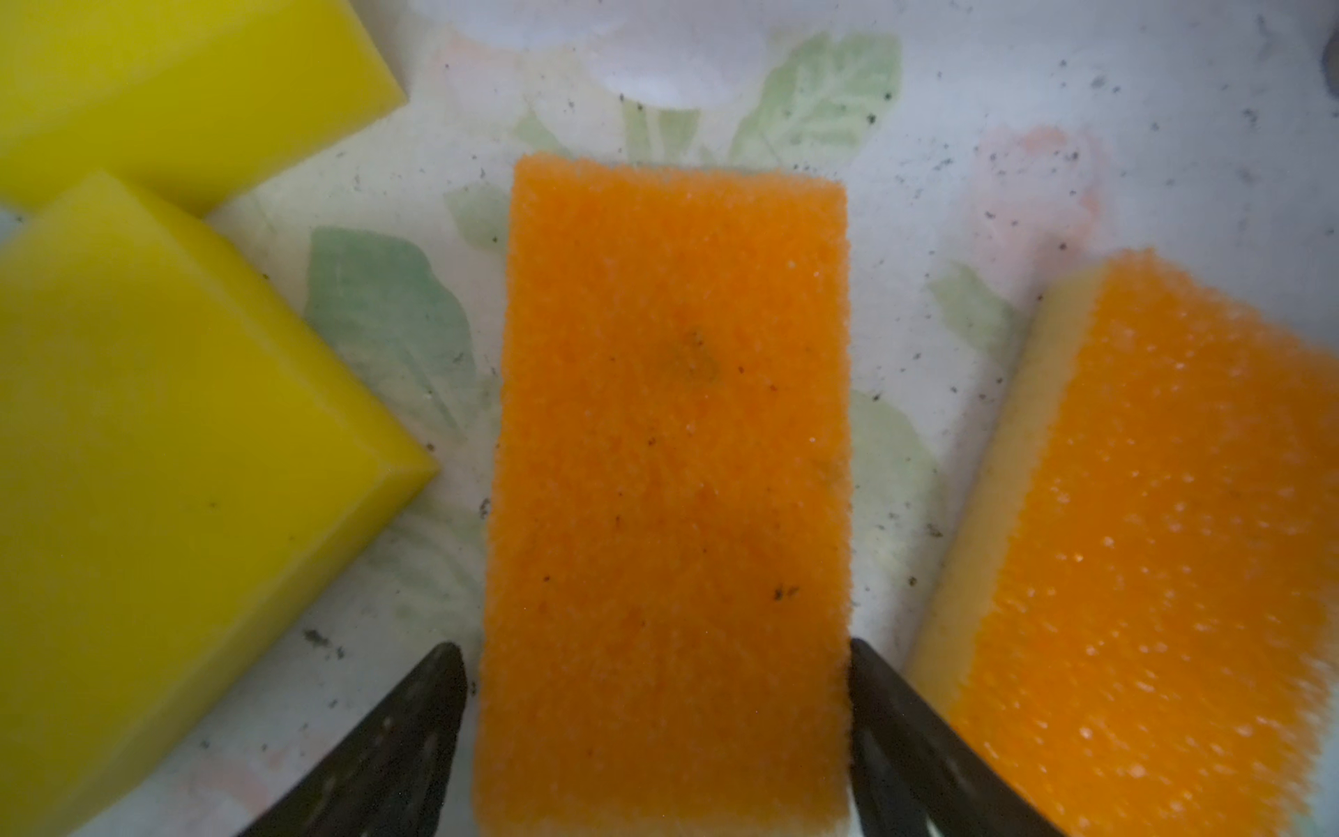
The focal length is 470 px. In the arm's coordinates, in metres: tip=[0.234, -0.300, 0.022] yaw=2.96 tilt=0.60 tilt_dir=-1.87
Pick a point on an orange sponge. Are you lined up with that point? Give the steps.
Orange sponge: at (667, 435)
Spot straight below the gripper: (649, 675)
Error right in the image ≈ 0.002 m
Error up in the image ≈ 0.043 m
Image right, in the arm's axes = (cos(yaw), sin(yaw)) = (cos(2.96), sin(2.96)) = (-0.984, 0.181)
Image up, in the arm's axes = (-sin(yaw), cos(yaw)) = (-0.181, -0.984)
Move = error right × image right + error up × image up = 0.002 × (-0.984, 0.181) + 0.043 × (-0.181, -0.984) = (-0.010, -0.042) m
Target = tip + move = (0.234, -0.300) + (-0.010, -0.042) = (0.224, -0.342) m
Length of the move = √((-0.010)² + (-0.042)²) = 0.043 m
Lined up (within 0.02 m)? 0.043 ≥ 0.02, so no
